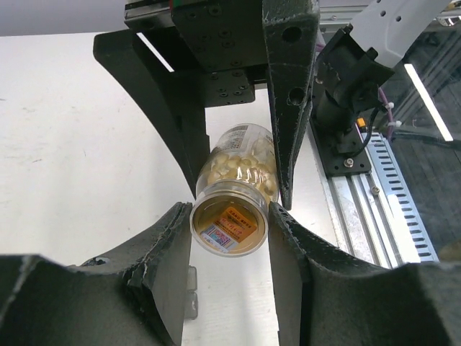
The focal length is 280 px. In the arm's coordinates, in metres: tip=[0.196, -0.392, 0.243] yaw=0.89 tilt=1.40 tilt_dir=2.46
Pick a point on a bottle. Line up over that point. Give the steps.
Bottle: pixel (238, 185)
Spot straight below the gripper: (230, 210)
Gap right in the picture: about 0.003 m
Gap up in the picture: about 0.009 m
Picture right, in the arm's axes = (cos(yaw), sin(yaw)) = (cos(0.89), sin(0.89)) = (0.629, 0.777)
Picture up, in the arm's axes = (-sin(yaw), cos(yaw)) = (-0.777, 0.629)
Move = gap right * picture right + gap up * picture up = 0.003 * (0.629, 0.777) + 0.009 * (-0.777, 0.629) = (-0.005, 0.008) m
Goal = tip + move = (0.196, -0.392) + (-0.005, 0.008) = (0.191, -0.384) m
Length of the move = sqrt((-0.005)^2 + 0.008^2) = 0.009 m
Lined up before moving (within 0.02 m)? 0.009 < 0.02, so yes
